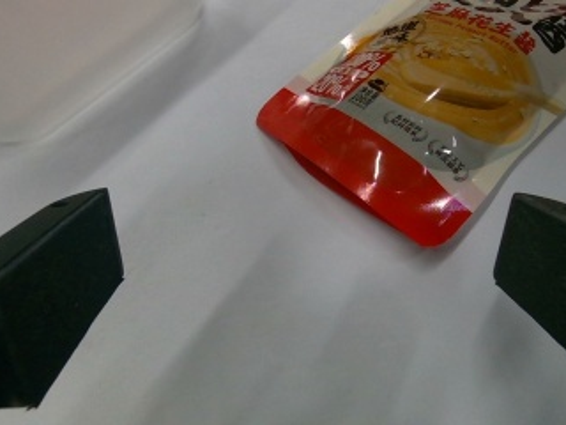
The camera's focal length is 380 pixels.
camera-to-pixel (554, 408) distance = 103 mm
farther one between pixel (94, 245) and pixel (487, 98) = pixel (487, 98)
measured depth of pixel (391, 123) = 132 mm
true distance pixel (391, 123) to pixel (94, 245) = 101 mm
